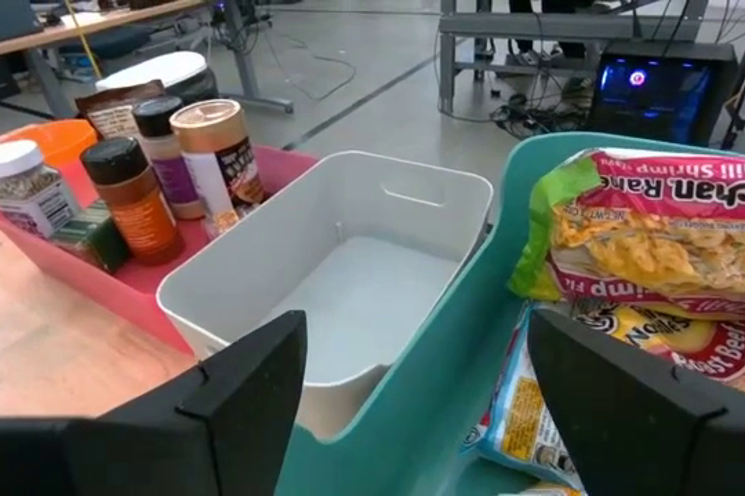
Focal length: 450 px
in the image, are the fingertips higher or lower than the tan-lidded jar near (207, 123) Lower.
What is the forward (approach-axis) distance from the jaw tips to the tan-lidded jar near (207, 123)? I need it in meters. 0.269 meters.
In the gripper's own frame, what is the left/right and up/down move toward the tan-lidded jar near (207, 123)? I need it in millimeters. 143 millimeters left, 27 millimeters up.
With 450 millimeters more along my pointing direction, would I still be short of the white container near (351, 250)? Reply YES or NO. NO.
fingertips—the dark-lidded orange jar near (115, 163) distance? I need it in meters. 0.321 meters.
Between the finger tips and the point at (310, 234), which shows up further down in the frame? The finger tips.
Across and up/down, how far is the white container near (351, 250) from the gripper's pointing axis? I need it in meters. 0.030 meters left, 0.079 meters down.
